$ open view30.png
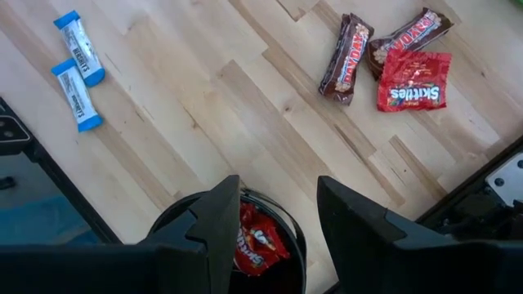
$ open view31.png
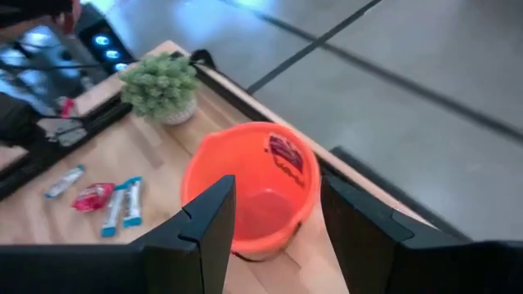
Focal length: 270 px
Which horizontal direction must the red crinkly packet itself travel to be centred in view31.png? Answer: right
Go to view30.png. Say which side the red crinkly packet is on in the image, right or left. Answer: right
